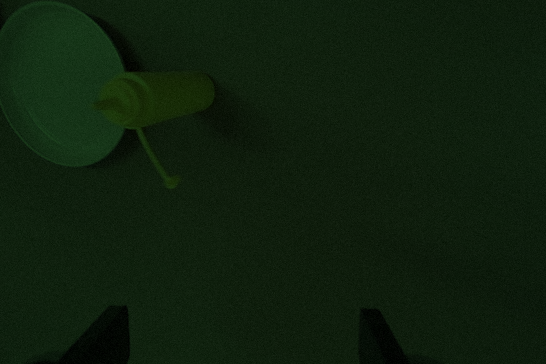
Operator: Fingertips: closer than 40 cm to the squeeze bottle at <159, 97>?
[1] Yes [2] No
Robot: 1
